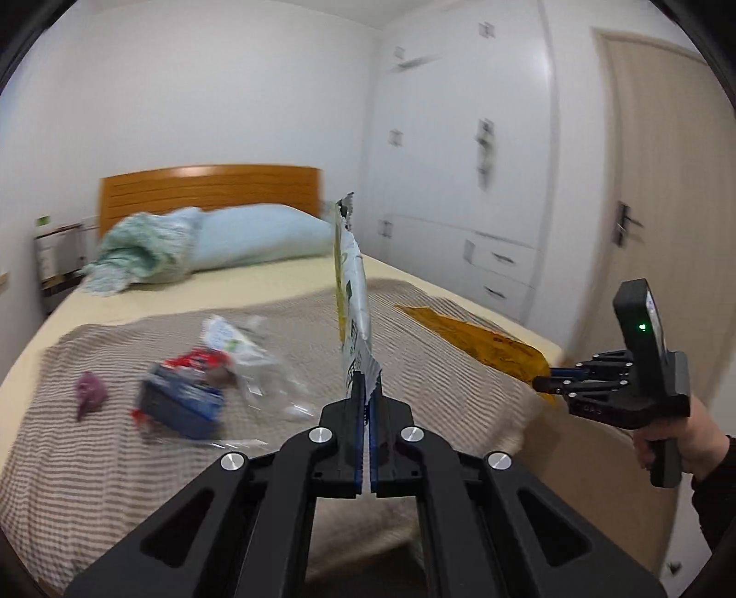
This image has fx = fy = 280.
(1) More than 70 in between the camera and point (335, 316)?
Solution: nope
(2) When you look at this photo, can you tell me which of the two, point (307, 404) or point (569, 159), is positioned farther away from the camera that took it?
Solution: point (569, 159)
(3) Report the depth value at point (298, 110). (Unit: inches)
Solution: 71.4 in
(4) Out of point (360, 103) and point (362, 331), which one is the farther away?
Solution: point (360, 103)
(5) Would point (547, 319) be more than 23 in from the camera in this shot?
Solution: yep
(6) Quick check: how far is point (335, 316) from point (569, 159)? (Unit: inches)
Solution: 51.4 in
